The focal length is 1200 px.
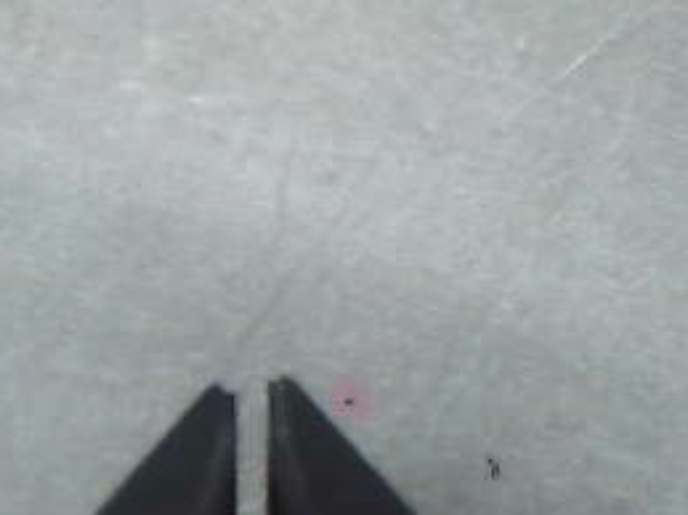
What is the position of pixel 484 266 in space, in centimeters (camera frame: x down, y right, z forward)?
(0.2, 3.7, 32.1)

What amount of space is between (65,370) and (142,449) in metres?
0.028

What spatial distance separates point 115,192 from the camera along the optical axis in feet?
1.044

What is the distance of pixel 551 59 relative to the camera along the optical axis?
0.355 meters

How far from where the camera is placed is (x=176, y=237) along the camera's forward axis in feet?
1.031

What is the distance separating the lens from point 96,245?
311mm

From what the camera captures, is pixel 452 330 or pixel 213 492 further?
pixel 452 330

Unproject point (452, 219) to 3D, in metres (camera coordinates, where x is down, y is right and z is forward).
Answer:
(-0.010, 0.029, 0.326)

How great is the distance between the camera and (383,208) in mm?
326

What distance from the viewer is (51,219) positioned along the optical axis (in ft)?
1.025

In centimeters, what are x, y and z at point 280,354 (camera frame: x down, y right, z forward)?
(2.4, -1.6, 30.3)

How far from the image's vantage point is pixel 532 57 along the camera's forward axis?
35.4 centimetres

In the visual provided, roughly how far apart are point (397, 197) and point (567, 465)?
0.265 feet

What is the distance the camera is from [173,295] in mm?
307

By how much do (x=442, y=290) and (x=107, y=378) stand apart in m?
0.088

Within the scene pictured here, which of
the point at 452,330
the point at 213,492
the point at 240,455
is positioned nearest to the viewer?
the point at 213,492

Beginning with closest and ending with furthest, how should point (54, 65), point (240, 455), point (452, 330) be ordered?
1. point (240, 455)
2. point (452, 330)
3. point (54, 65)

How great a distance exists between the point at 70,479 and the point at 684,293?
0.535ft

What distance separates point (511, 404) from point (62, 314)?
0.373ft

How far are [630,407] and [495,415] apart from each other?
0.034 metres

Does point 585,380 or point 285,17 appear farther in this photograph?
point 285,17

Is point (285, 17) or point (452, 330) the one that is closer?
point (452, 330)

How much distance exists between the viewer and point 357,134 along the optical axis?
1.100 feet
